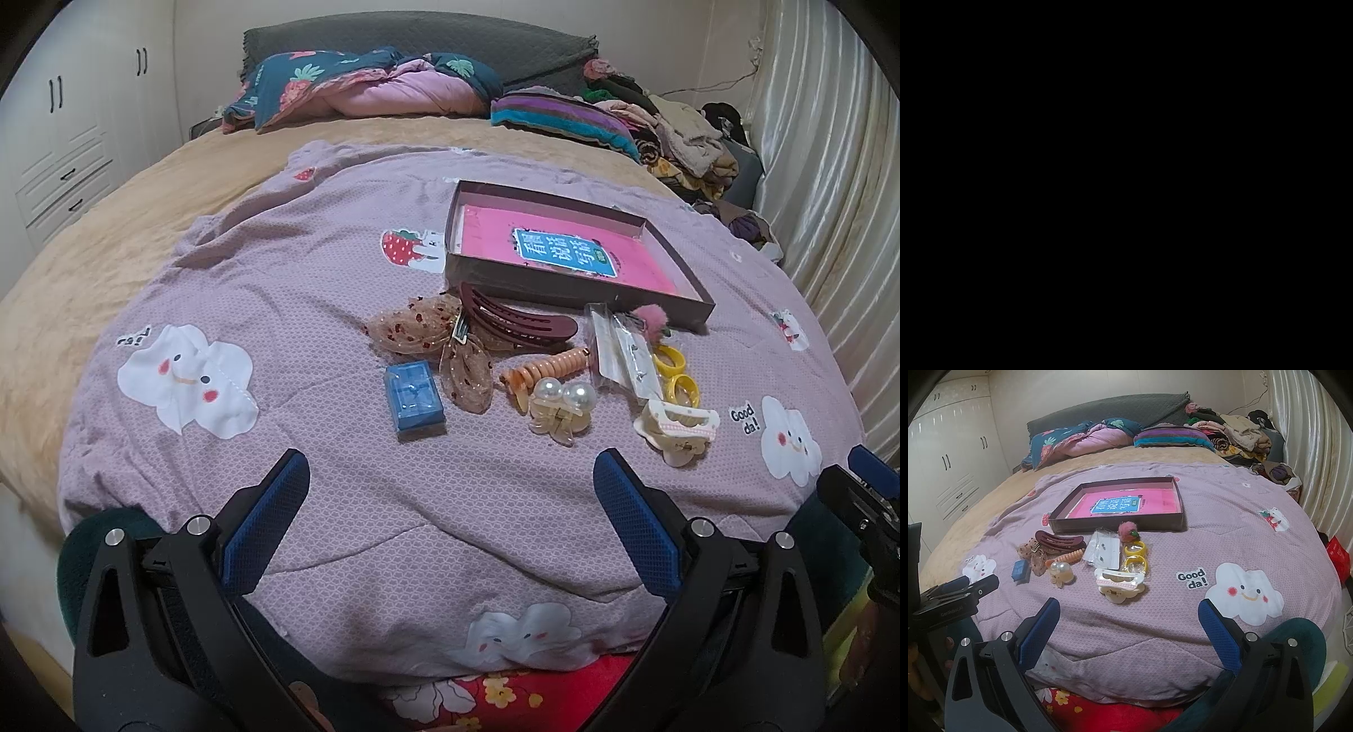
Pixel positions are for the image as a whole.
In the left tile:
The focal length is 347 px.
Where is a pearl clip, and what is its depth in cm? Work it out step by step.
Location: (560, 409)
Endpoints: (553, 439), (566, 382)
Apparent size = √((566 - 553)² + (439 - 382)²) = 58 px
True size ≈ 4.0 cm
Distance from the camera = focal length · true size / apparent size = 347 · 4.0 / 58 = 23.9 cm
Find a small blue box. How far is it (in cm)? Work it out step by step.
Location: (415, 401)
Endpoints: (387, 400), (436, 389)
Apparent size = √((436 - 387)² + (400 - 389)²) = 50 px
True size ≈ 3.1 cm
Distance from the camera = focal length · true size / apparent size = 347 · 3.1 / 50 = 21.5 cm
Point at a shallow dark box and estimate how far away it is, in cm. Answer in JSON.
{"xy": [569, 285], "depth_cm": 30.2}
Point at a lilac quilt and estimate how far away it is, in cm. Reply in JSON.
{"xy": [316, 293], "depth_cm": 29.6}
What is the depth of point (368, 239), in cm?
36.1
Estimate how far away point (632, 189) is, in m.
0.679
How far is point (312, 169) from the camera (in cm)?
47.9
